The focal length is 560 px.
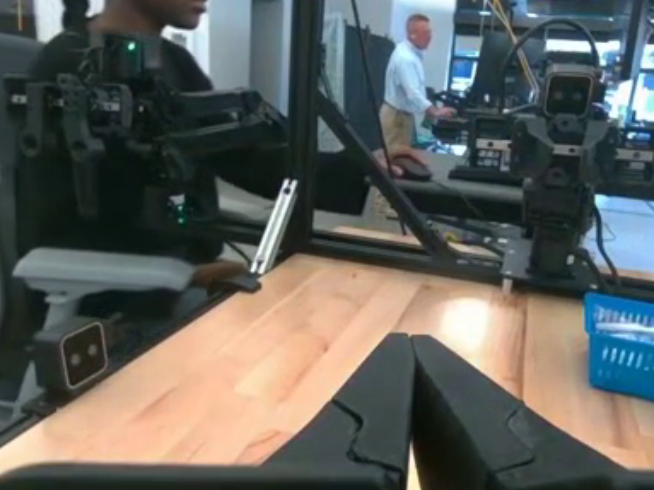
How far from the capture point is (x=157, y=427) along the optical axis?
1.332 feet

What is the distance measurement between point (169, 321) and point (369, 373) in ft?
1.901

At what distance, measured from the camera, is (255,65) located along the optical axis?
5.144 m

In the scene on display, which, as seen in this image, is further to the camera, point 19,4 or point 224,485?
point 19,4

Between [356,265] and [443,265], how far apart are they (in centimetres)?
12.3

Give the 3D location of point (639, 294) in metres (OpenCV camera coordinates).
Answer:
(0.409, 0.065, 0.694)

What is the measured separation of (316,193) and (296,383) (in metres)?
0.426

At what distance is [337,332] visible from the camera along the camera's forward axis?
57.2cm

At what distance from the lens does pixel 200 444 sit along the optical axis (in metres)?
0.388

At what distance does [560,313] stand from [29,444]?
0.560 metres

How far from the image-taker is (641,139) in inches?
20.75

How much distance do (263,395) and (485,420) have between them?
1.323ft

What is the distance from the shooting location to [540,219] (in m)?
0.708

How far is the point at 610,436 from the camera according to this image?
0.414 m

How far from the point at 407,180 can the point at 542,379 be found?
26.01 inches

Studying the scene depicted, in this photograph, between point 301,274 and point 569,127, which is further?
point 301,274

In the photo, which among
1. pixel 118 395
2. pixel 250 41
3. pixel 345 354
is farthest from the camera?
pixel 250 41

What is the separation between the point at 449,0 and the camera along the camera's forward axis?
3787mm

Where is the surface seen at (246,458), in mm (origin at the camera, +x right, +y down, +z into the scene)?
(-54, 145, 376)

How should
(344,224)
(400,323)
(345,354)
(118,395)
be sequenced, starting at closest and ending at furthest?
(118,395) < (345,354) < (400,323) < (344,224)

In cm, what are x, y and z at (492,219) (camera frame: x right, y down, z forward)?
(32.2, -4.9, 105.7)

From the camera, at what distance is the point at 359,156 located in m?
0.780

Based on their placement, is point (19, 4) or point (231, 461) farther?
point (19, 4)
